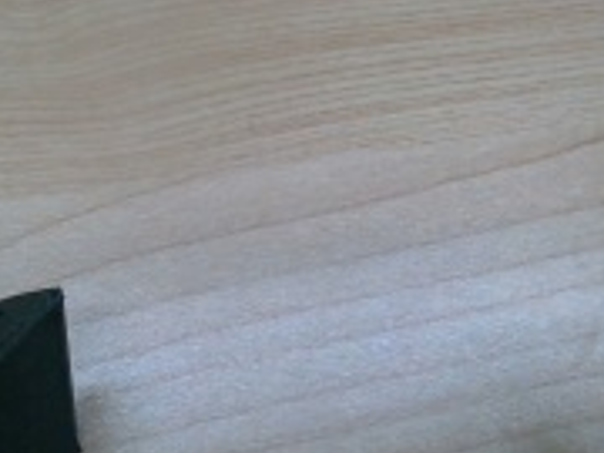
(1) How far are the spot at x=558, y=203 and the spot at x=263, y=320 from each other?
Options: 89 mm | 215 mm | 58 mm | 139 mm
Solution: 58 mm
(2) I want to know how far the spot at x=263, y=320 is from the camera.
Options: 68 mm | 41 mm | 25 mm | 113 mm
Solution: 113 mm
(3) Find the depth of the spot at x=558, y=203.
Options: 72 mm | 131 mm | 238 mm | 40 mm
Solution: 131 mm
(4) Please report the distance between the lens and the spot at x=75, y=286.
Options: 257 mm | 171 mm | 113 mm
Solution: 113 mm
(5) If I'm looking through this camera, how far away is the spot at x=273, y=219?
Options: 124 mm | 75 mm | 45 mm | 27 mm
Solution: 124 mm
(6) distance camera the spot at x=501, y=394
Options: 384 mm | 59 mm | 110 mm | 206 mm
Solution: 110 mm
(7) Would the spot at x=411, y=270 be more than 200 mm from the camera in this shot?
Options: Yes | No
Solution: No
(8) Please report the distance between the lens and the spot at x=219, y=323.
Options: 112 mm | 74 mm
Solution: 112 mm
